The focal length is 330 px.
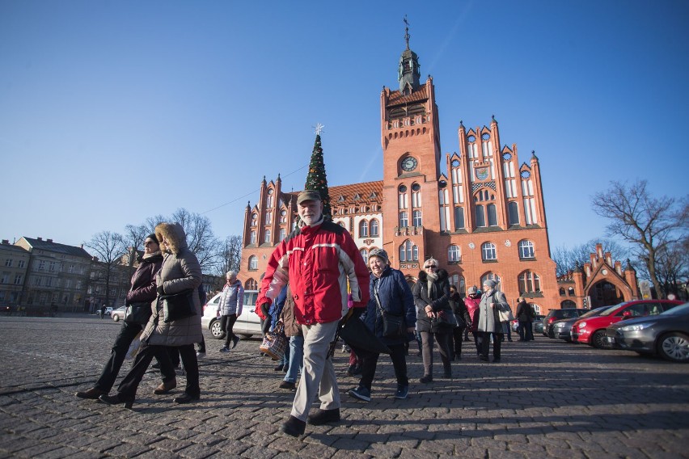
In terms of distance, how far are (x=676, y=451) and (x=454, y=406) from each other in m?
1.68

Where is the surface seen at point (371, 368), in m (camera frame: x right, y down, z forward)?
(0.31, 1.59, 3.74)

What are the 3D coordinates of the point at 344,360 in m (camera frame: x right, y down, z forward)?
(-0.01, 2.92, 7.26)

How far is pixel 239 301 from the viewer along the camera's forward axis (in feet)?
24.9

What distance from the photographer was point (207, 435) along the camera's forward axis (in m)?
2.54

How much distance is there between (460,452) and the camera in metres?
2.29

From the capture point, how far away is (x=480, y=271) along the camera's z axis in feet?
104

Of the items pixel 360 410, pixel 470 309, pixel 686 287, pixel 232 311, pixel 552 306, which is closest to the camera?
pixel 360 410

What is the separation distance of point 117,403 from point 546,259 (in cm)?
3406

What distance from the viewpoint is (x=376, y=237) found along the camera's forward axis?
3900 cm

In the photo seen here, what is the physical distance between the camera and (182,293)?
349 cm

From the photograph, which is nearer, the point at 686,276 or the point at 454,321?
the point at 454,321

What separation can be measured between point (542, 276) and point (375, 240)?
56.3 feet

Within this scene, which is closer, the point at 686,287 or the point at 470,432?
the point at 470,432

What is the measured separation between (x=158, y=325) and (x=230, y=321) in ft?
14.7

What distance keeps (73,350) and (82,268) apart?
73.0 m

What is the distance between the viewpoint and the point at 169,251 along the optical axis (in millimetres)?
3916

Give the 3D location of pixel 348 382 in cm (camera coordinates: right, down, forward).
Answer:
(5, 225, 479)

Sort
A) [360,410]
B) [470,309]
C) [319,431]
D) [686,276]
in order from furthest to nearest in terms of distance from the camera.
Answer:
1. [686,276]
2. [470,309]
3. [360,410]
4. [319,431]

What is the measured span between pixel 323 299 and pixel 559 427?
2.28m

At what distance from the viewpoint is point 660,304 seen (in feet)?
33.3

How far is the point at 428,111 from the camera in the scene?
38.5 m

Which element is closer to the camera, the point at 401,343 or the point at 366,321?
the point at 401,343
